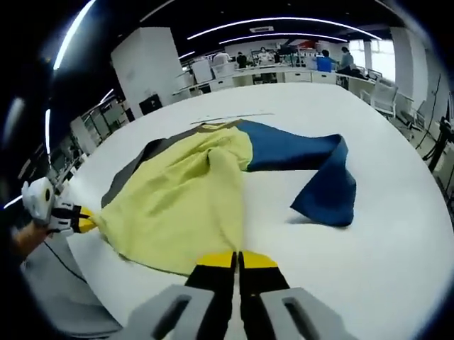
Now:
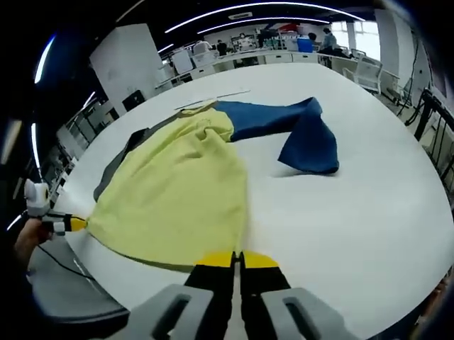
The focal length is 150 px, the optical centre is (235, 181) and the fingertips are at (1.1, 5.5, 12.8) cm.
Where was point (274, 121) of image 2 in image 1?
[299, 156]
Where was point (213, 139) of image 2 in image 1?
[230, 163]
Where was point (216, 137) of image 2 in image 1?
[233, 162]
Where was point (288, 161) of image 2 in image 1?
[301, 209]
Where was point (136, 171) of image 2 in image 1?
[149, 182]
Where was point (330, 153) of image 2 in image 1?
[348, 203]
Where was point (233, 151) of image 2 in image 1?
[247, 183]
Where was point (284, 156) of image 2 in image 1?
[298, 202]
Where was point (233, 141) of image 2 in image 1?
[250, 171]
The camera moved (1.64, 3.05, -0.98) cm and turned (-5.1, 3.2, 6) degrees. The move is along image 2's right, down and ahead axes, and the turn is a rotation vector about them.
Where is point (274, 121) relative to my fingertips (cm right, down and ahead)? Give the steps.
Same point in image 1: (299, 156)
Lens distortion: too large to triangulate
Depth by eye ≈ 23.8 cm
Right of the camera ≈ 6.9 cm
Down from the camera ≈ -10.4 cm
From the fingertips = (right, down, depth) − fingertips = (6.9, -10.4, 23.8) − (1.1, 5.5, 12.8) = (5.8, -15.9, 11.0) cm
Between the fingers? no
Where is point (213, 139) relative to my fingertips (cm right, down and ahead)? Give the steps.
Same point in image 1: (230, 163)
Lens distortion: too large to triangulate
Depth by eye ≈ 24.0 cm
Right of the camera ≈ -3.5 cm
Down from the camera ≈ -7.0 cm
From the fingertips = (right, down, depth) − fingertips = (-3.5, -7.0, 24.0) − (1.1, 5.5, 12.8) = (-4.6, -12.5, 11.2) cm
Between the fingers? no
